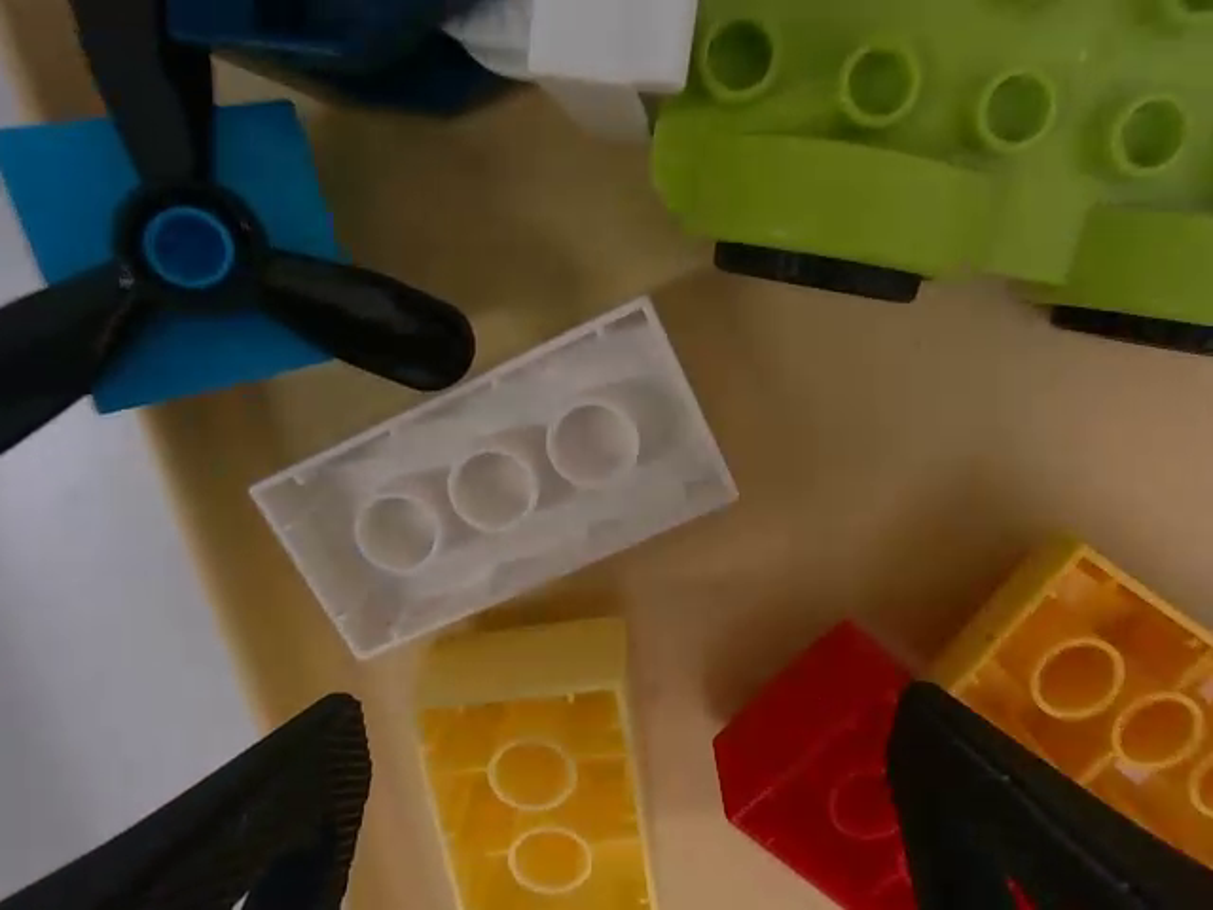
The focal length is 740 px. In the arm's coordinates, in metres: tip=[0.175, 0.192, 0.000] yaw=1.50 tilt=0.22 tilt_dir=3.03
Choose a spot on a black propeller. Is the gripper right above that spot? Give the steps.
Black propeller: at (190, 247)
Going straight down, the gripper lands at: (624, 647)
Offset right in the picture ≈ -0.051 m
Offset up in the picture ≈ 0.061 m
Picture right, in the arm's axes = (cos(yaw), sin(yaw)) = (cos(1.50), sin(1.50)) = (0.071, 0.997)
Picture up, in the arm's axes = (-sin(yaw), cos(yaw)) = (-0.997, 0.071)
Move = offset right · picture right + offset up · picture up = -0.051 · (0.071, 0.997) + 0.061 · (-0.997, 0.071) = (-0.064, -0.047) m
Goal = tip + move = (0.175, 0.192) + (-0.064, -0.047) = (0.111, 0.145) m
Length of the move = √((-0.064)² + (-0.047)²) = 0.079 m
Lined up (within 0.02 m)? 0.079 ≥ 0.02, so no
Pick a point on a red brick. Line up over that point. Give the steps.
Red brick: at (825, 749)
Going straight down, the gripper lands at: (624, 647)
Offset right in the picture ≈ 0.031 m
Offset up in the picture ≈ -0.014 m
Picture right, in the arm's axes = (cos(yaw), sin(yaw)) = (cos(1.50), sin(1.50)) = (0.071, 0.997)
Picture up, in the arm's axes = (-sin(yaw), cos(yaw)) = (-0.997, 0.071)
Move = offset right · picture right + offset up · picture up = 0.031 · (0.071, 0.997) + (-0.014) · (-0.997, 0.071) = (0.016, 0.030) m
Goal = tip + move = (0.175, 0.192) + (0.016, 0.030) = (0.191, 0.222) m
Length of the move = √(0.016² + 0.030²) = 0.034 m
Already lined up (within 0.02 m)? 0.034 ≥ 0.02, so no
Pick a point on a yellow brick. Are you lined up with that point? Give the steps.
Yellow brick: at (539, 789)
Going straight down, the gripper lands at: (624, 647)
Offset right in the picture ≈ -0.013 m
Offset up in the picture ≈ -0.023 m
Picture right, in the arm's axes = (cos(yaw), sin(yaw)) = (cos(1.50), sin(1.50)) = (0.071, 0.997)
Picture up, in the arm's axes = (-sin(yaw), cos(yaw)) = (-0.997, 0.071)
Move = offset right · picture right + offset up · picture up = -0.013 · (0.071, 0.997) + (-0.023) · (-0.997, 0.071) = (0.022, -0.015) m
Goal = tip + move = (0.175, 0.192) + (0.022, -0.015) = (0.197, 0.177) m
Length of the move = √(0.022² + (-0.015)²) = 0.027 m
Lined up (within 0.02 m)? 0.027 ≥ 0.02, so no
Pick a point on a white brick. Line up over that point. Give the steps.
White brick: at (495, 474)
Going straight down, the gripper lands at: (624, 647)
Offset right in the picture ≈ -0.020 m
Offset up in the picture ≈ 0.027 m
Picture right, in the arm's axes = (cos(yaw), sin(yaw)) = (cos(1.50), sin(1.50)) = (0.071, 0.997)
Picture up, in the arm's axes = (-sin(yaw), cos(yaw)) = (-0.997, 0.071)
Move = offset right · picture right + offset up · picture up = -0.020 · (0.071, 0.997) + 0.027 · (-0.997, 0.071) = (-0.028, -0.018) m
Goal = tip + move = (0.175, 0.192) + (-0.028, -0.018) = (0.147, 0.174) m
Length of the move = √((-0.028)² + (-0.018)²) = 0.033 m
Already lined up (within 0.02 m)? 0.033 ≥ 0.02, so no
